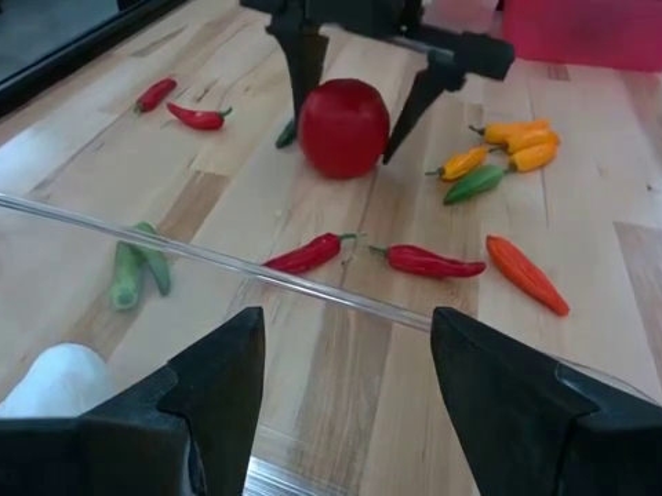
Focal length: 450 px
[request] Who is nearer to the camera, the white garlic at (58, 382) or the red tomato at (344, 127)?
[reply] the white garlic
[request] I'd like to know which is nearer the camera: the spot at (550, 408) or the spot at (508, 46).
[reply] the spot at (550, 408)
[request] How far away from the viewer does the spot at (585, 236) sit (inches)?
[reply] about 11.7 inches
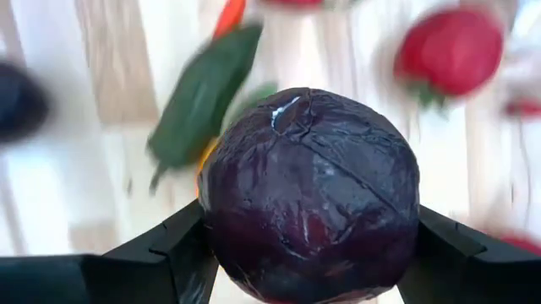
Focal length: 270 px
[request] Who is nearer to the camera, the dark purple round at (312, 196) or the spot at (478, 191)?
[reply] the dark purple round at (312, 196)
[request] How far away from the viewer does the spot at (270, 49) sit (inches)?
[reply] about 8.7 inches
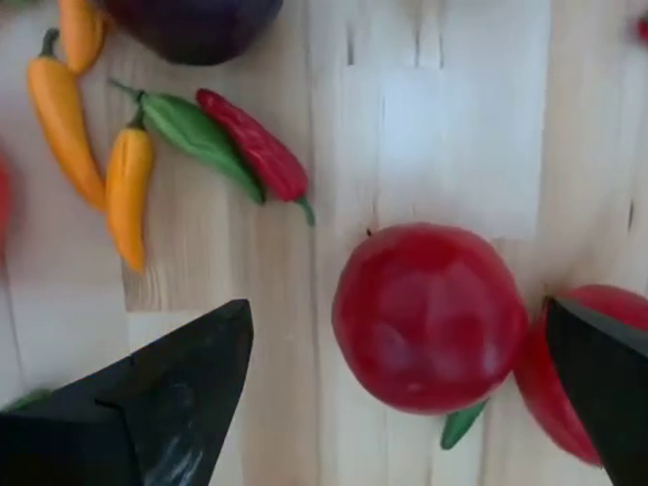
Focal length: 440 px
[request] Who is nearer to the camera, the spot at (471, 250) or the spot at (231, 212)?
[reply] the spot at (471, 250)
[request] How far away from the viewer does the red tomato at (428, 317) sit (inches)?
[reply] about 5.2 inches
